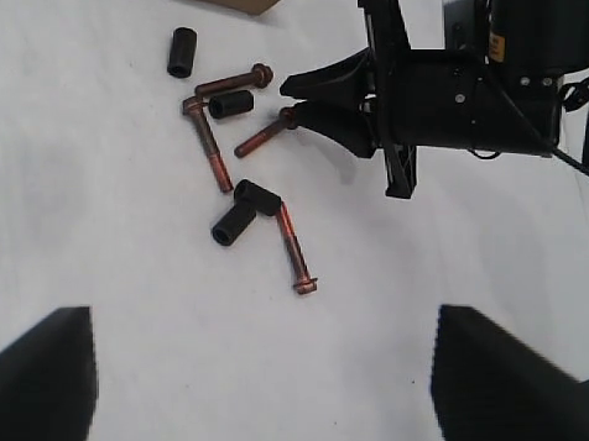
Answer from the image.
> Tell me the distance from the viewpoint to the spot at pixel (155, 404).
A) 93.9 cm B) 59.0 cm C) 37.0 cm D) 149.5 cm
C
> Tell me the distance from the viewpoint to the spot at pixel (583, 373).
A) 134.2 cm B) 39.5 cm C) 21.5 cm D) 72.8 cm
D
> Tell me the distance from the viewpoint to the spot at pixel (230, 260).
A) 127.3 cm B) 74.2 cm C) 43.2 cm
C
